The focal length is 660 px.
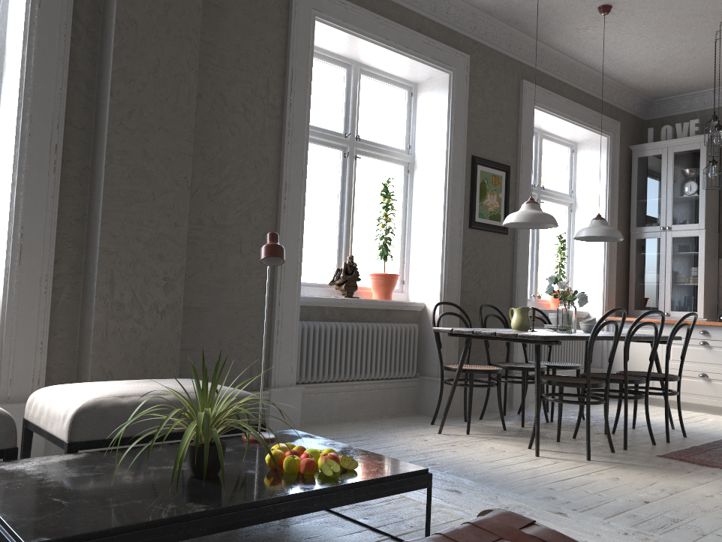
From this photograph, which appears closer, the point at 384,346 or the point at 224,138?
the point at 224,138

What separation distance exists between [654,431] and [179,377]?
3.52 m

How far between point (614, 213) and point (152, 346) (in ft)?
17.2

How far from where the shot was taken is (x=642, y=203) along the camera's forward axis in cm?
711

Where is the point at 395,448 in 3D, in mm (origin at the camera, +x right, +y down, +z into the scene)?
(207, 1075, 4022)

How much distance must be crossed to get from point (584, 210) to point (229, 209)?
4.46m

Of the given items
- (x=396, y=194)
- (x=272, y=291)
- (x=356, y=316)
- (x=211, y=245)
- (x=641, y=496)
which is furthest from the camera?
(x=396, y=194)

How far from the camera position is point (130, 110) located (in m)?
3.49

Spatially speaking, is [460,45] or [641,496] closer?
[641,496]

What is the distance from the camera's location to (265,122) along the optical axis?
425 cm

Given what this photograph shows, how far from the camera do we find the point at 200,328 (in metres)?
3.95

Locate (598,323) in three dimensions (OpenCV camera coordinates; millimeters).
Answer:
(1415, 311, 3904)

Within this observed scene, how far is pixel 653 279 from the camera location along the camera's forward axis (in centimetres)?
696

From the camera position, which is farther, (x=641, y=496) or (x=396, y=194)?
(x=396, y=194)

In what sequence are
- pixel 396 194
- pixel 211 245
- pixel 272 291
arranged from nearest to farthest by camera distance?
1. pixel 211 245
2. pixel 272 291
3. pixel 396 194

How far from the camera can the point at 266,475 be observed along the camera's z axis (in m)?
2.16

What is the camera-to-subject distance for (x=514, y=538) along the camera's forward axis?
4.74 feet

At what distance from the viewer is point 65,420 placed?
8.14 feet

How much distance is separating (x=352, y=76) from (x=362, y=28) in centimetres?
52

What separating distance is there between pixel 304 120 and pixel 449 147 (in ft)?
4.69

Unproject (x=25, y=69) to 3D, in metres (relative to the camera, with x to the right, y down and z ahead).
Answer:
(-1.65, -0.99, 3.34)

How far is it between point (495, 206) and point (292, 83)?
7.34 ft

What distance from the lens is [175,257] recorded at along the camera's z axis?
365 cm
